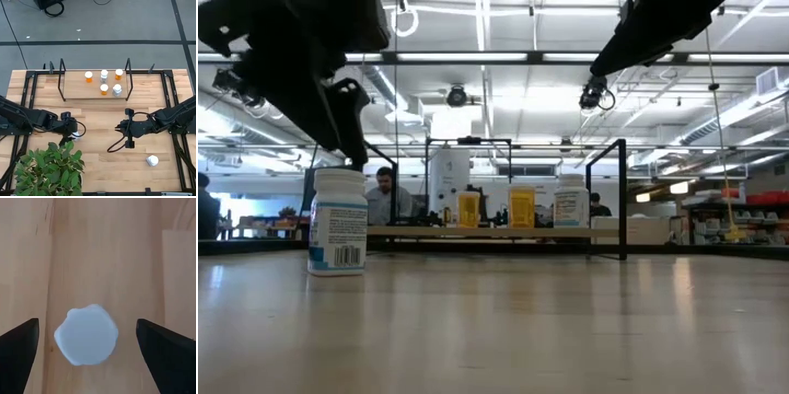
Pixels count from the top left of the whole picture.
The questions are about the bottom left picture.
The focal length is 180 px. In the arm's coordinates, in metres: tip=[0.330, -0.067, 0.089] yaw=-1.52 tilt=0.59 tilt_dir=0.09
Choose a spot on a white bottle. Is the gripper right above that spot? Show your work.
White bottle: pixel (85, 334)
Going straight down, the gripper lands at: (90, 329)
Offset right in the image ~ -0.003 m
Offset up in the image ~ -0.004 m
Image right, in the arm's axes = (cos(yaw), sin(yaw)) = (cos(-1.52), sin(-1.52)) = (0.051, -0.999)
Image up, in the arm's axes = (-sin(yaw), cos(yaw)) = (0.999, 0.051)
Move = offset right * image right + offset up * image up = -0.003 * (0.051, -0.999) + (-0.004) * (0.999, 0.051) = (-0.004, 0.003) m
New position = tip + move = (0.330, -0.067) + (-0.004, 0.003) = (0.326, -0.064) m
Distance to move = sqrt((-0.004)**2 + 0.003**2) = 0.005 m
Lined up (within 0.02 m)? 0.005 < 0.02, so yes
